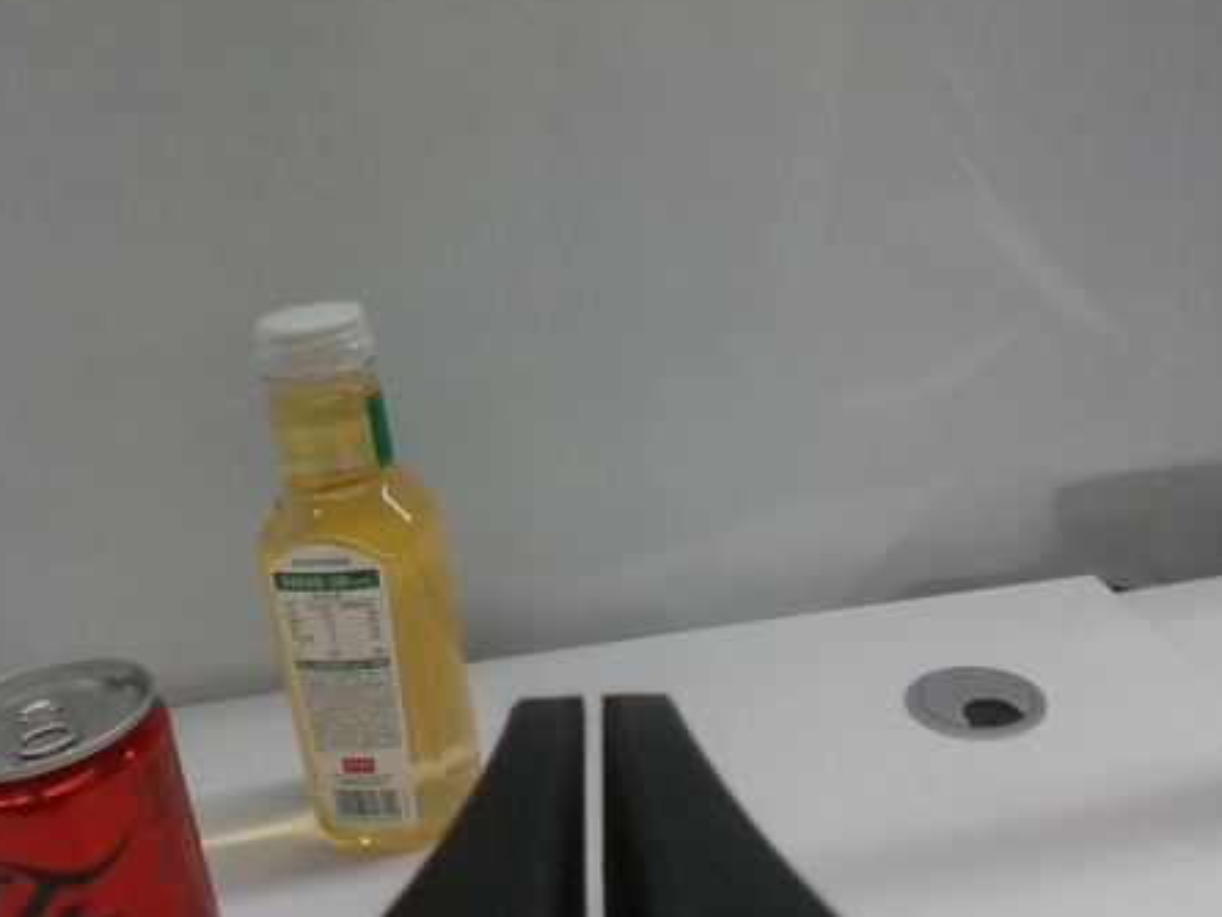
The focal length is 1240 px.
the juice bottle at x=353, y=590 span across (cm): 7
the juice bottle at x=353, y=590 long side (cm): 21
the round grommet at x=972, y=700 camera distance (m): 0.52
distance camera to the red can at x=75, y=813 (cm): 31
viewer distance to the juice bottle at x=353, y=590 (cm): 43
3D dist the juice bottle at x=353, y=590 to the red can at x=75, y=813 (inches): 6
